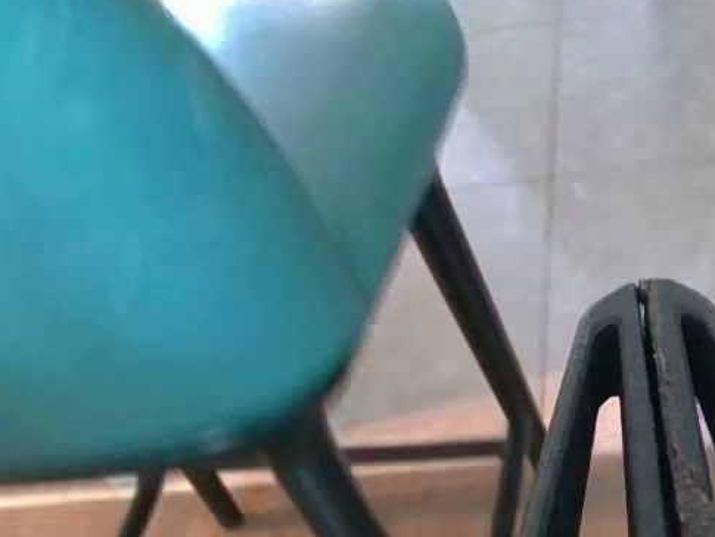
[request] How far off is pixel (27,261) from pixel (656,176)? I need it in cm.
[reply] 122.4
[request] Would pixel (27,261) be farther from the viewpoint than pixel (522,288)? Reply YES or NO.
[reply] NO
[request] Depth of pixel (50,279) from the viewer? I need it in cm.
[reply] 37.2
[request] How far back from the lens is pixel (339,307)? I need it in cm.
[reply] 45.5
[request] Say the depth of pixel (656,176). I need it in cm.
[reply] 143.4
[request] need distance pixel (21,236) to pixel (70,531)
I need it in cm.
[reply] 95.7
[request] the camera and pixel (21,236) more than 20 centimeters apart? Reply YES or NO.
[reply] YES
[request] At what distance from the camera does pixel (70,531) appear? I need it in cm.
[reply] 122.6
